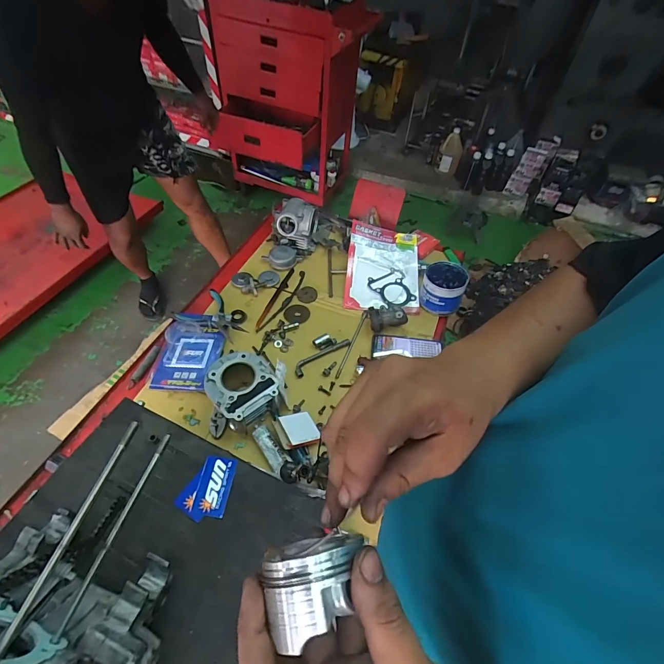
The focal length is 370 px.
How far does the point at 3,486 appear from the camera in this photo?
1265 mm

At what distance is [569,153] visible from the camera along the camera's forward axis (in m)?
2.28

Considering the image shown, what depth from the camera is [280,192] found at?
2.30m

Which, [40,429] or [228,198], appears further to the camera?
[228,198]

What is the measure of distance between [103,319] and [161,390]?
1198 millimetres

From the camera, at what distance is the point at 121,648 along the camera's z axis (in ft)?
1.11

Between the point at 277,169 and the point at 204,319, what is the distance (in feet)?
5.30

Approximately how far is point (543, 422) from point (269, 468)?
530 mm

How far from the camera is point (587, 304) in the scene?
33.1 cm

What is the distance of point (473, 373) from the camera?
0.26m

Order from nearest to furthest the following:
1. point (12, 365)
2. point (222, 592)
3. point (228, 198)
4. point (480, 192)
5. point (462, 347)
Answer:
point (462, 347)
point (222, 592)
point (12, 365)
point (228, 198)
point (480, 192)

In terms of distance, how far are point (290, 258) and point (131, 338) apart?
104.1 cm

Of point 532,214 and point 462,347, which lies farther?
point 532,214

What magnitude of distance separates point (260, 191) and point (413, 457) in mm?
2352

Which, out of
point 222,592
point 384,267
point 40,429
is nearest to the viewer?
point 222,592

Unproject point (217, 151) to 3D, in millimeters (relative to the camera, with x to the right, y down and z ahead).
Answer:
(-669, -1053, 2164)

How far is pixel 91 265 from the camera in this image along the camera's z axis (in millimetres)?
1633

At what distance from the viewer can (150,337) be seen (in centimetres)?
165.3

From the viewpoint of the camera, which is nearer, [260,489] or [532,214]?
[260,489]

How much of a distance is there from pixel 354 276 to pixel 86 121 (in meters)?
0.97

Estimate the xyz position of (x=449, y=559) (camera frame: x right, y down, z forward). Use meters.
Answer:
(0.078, 0.151, 0.246)

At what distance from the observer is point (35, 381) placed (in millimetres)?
1517

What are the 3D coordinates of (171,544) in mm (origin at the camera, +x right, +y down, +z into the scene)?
(-191, 253, 442)
